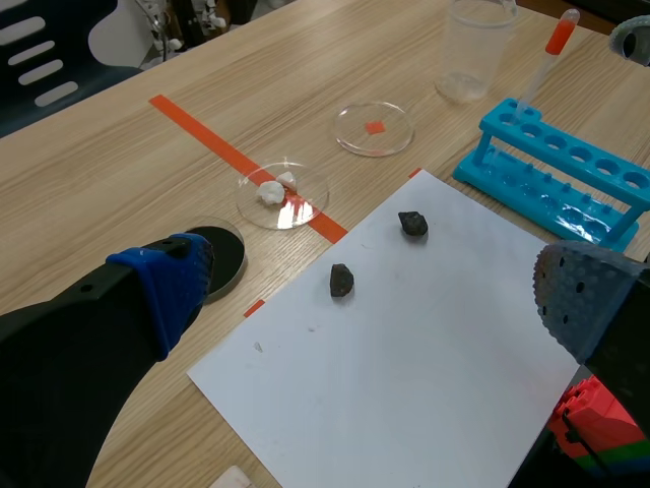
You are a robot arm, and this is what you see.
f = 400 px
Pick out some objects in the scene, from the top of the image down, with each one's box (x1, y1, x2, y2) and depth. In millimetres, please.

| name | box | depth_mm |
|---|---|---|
| clear plastic cup | [436, 0, 517, 103] | 420 |
| dark plastic chair | [0, 0, 141, 137] | 900 |
| blue test tube rack | [454, 99, 650, 252] | 369 |
| red plastic block | [366, 121, 386, 135] | 462 |
| clear glass dish | [236, 160, 329, 230] | 392 |
| white paper sheet | [189, 172, 577, 488] | 308 |
| white eraser | [276, 172, 297, 191] | 399 |
| white rock | [256, 181, 284, 206] | 387 |
| black rock | [398, 211, 429, 236] | 359 |
| round black disc | [187, 226, 245, 295] | 354 |
| black rock | [330, 263, 354, 298] | 328 |
| red plastic block | [548, 376, 645, 459] | 248 |

